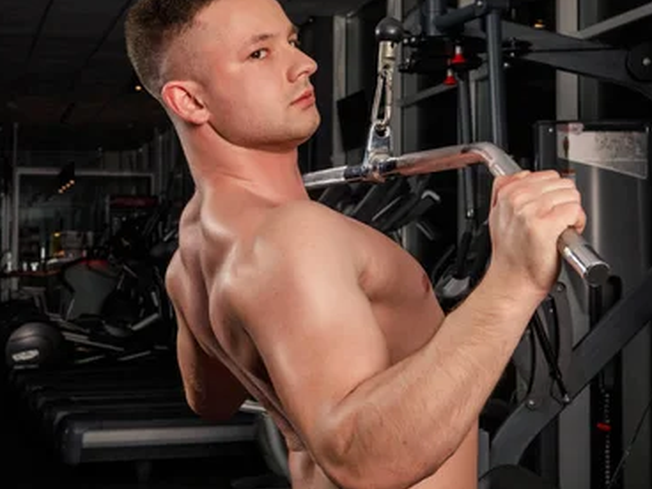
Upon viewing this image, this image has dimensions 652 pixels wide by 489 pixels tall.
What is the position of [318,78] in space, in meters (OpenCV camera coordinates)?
(-0.06, -1.21, 8.47)

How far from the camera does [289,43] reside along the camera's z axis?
1.36 metres

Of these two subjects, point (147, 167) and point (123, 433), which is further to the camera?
point (147, 167)

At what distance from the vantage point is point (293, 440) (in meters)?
1.43

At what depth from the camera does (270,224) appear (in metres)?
1.23

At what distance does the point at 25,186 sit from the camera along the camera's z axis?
1629 cm

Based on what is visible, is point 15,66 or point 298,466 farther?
point 15,66

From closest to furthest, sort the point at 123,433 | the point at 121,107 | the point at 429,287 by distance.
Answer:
1. the point at 429,287
2. the point at 123,433
3. the point at 121,107

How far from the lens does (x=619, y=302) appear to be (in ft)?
10.8

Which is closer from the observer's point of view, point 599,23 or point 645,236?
point 645,236

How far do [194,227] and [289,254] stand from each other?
0.30 m

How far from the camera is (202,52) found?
52.8 inches

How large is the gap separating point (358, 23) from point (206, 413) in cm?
685

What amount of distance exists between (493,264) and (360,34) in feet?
23.9

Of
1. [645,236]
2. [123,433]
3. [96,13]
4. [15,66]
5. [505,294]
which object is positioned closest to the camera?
[505,294]

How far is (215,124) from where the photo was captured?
1375 mm

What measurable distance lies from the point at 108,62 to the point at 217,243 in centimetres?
927

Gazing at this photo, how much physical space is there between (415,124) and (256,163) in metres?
5.99

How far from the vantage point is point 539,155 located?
372cm

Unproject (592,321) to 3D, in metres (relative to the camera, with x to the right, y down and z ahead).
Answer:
(0.85, 0.25, 3.70)

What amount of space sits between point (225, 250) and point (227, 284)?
73mm

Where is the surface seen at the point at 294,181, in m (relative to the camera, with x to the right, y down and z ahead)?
(-0.04, -0.08, 1.42)

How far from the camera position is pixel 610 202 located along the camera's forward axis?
12.3ft
